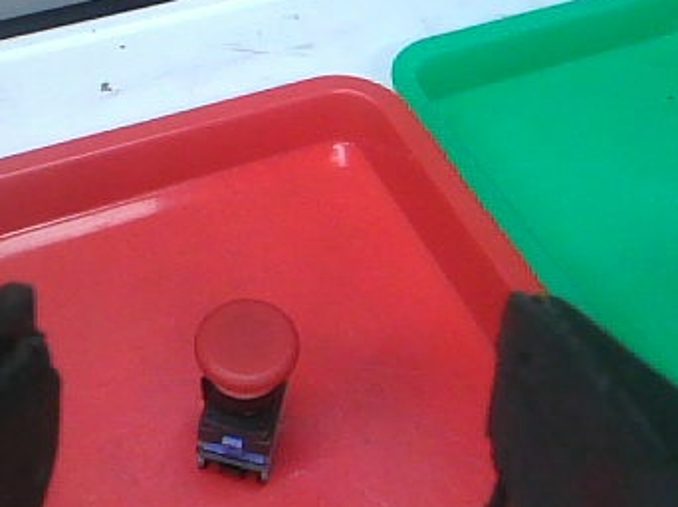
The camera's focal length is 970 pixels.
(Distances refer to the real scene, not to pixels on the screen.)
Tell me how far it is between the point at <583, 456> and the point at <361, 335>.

approximately 354 mm

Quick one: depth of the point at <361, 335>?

approximately 449 mm

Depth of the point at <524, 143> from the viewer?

approximately 541 mm

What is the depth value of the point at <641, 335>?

approximately 469 mm

